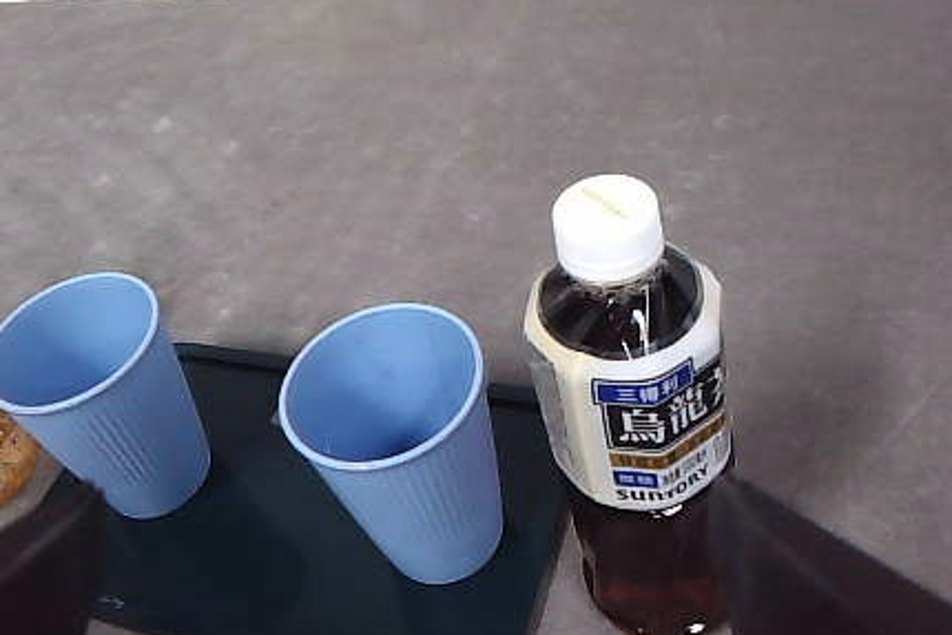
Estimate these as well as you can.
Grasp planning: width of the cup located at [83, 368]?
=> About 71 mm.
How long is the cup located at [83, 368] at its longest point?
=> About 119 mm.
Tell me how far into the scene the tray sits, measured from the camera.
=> About 461 mm.
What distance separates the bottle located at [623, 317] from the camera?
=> About 294 mm.
